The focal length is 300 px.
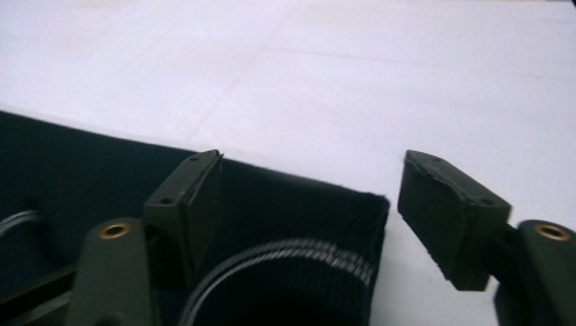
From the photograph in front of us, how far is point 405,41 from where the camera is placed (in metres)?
0.282

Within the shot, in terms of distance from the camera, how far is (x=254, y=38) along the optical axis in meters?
0.308

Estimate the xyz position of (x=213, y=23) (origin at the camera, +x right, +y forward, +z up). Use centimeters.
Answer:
(-8.4, 34.0, 16.3)

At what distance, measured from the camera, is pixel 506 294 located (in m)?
0.065

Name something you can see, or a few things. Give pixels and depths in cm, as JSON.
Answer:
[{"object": "cloth", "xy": [299, 224], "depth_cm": 13.5}]

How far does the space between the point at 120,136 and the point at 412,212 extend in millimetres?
207

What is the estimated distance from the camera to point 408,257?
0.472 ft

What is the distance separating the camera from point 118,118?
0.754ft

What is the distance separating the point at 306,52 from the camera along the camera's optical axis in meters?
0.281

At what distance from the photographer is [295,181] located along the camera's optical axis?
163mm

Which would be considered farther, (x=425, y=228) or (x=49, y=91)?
(x=49, y=91)

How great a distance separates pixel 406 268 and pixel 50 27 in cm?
46.8

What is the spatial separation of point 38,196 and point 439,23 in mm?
370

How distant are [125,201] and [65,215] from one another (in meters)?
0.035

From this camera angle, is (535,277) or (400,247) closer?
(535,277)

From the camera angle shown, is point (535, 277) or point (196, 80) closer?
point (535, 277)

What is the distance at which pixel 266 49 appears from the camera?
29.0 cm

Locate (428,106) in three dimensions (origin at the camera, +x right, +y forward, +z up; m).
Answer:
(0.104, 0.216, 0.042)
